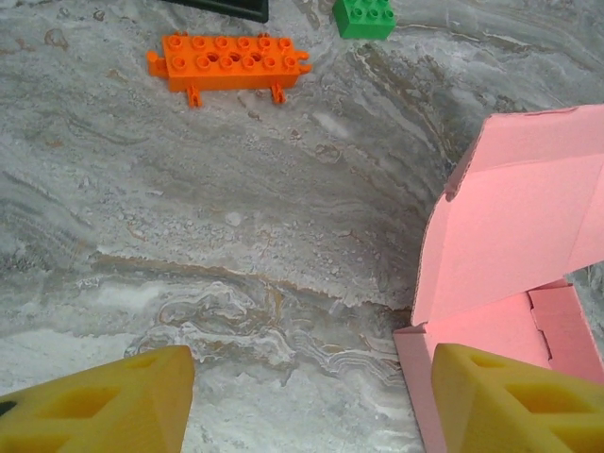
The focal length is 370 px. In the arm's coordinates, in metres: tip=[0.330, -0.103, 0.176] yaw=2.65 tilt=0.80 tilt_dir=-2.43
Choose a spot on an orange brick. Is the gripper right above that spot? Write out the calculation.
Orange brick: pixel (198, 63)
Going straight down, the gripper lands at: (225, 349)
Offset right in the image ≈ -0.035 m
Offset up in the image ≈ 0.186 m
Image right, in the arm's axes = (cos(yaw), sin(yaw)) = (cos(2.65), sin(2.65)) = (-0.882, 0.472)
Image up, in the arm's axes = (-sin(yaw), cos(yaw)) = (-0.472, -0.882)
Move = offset right * image right + offset up * image up = -0.035 * (-0.882, 0.472) + 0.186 * (-0.472, -0.882) = (-0.057, -0.181) m
Goal = tip + move = (0.330, -0.103) + (-0.057, -0.181) = (0.273, -0.284) m
Distance to move = sqrt((-0.057)^2 + (-0.181)^2) = 0.190 m
Lined up (within 0.02 m)? 0.190 >= 0.02, so no
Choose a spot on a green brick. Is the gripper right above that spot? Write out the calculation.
Green brick: pixel (361, 19)
Going straight down, the gripper lands at: (225, 349)
Offset right in the image ≈ 0.094 m
Offset up in the image ≈ 0.269 m
Image right, in the arm's axes = (cos(yaw), sin(yaw)) = (cos(2.65), sin(2.65)) = (-0.882, 0.472)
Image up, in the arm's axes = (-sin(yaw), cos(yaw)) = (-0.472, -0.882)
Move = offset right * image right + offset up * image up = 0.094 * (-0.882, 0.472) + 0.269 * (-0.472, -0.882) = (-0.210, -0.193) m
Goal = tip + move = (0.330, -0.103) + (-0.210, -0.193) = (0.120, -0.296) m
Distance to move = sqrt((-0.210)^2 + (-0.193)^2) = 0.285 m
Lined up (within 0.02 m)? 0.285 >= 0.02, so no
